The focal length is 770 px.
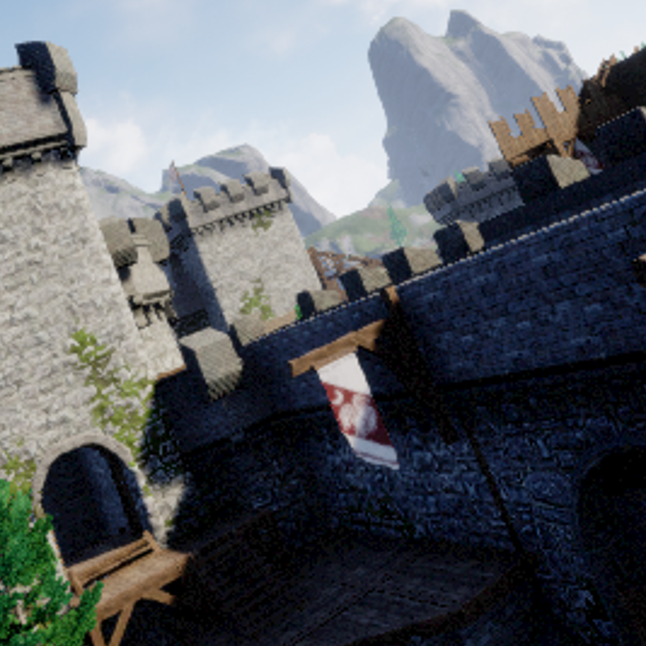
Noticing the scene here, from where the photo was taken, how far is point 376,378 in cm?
2177

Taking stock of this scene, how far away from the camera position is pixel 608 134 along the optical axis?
17905 millimetres

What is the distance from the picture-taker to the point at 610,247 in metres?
14.0

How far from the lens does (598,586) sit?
1812 cm

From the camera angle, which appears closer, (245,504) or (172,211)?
(245,504)

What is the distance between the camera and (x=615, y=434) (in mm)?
16334

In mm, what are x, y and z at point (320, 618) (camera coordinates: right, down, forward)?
(-123, 7220, 21298)

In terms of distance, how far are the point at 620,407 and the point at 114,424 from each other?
16.5 meters

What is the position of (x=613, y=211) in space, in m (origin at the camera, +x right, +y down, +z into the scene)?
(5.07, -2.04, 13.64)

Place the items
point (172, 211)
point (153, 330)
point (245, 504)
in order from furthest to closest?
1. point (172, 211)
2. point (153, 330)
3. point (245, 504)

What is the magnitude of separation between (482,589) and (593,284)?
8114 millimetres

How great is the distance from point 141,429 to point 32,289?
5.95m

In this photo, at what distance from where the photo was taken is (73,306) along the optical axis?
2623 centimetres

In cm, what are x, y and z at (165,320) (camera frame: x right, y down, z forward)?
(-700, -35, 3442)

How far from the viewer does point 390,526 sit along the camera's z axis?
2503 centimetres

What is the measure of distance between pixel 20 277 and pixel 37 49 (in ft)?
27.0

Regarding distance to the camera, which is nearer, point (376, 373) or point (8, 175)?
point (376, 373)

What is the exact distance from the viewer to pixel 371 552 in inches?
968

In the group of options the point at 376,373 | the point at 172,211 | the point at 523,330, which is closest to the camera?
the point at 523,330

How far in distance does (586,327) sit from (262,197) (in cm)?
5351

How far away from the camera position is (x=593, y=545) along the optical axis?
18.0 metres

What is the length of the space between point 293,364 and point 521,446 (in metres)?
5.57

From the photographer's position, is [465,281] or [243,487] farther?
[243,487]
